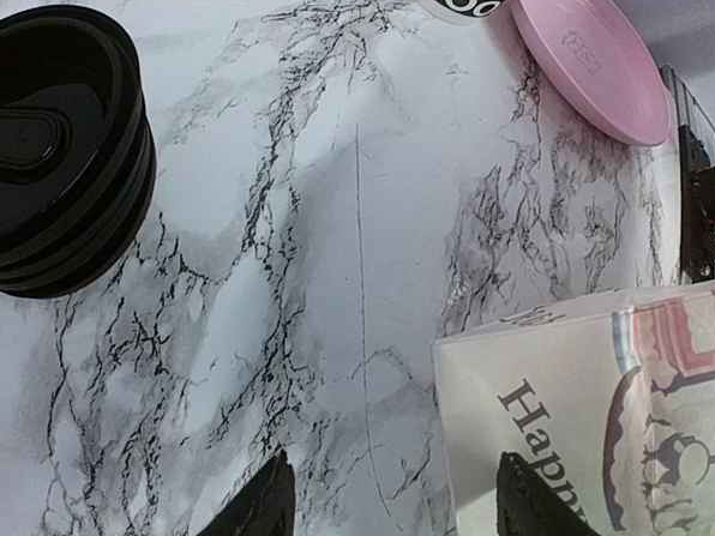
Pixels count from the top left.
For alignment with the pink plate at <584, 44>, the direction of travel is right.
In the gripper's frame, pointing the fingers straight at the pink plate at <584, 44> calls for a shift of 17.2 centimetres right and 14.3 centimetres up.
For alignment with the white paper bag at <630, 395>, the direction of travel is right.
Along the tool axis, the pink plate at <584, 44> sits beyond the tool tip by 29.3 centimetres.
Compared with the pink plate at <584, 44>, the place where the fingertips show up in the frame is lower.
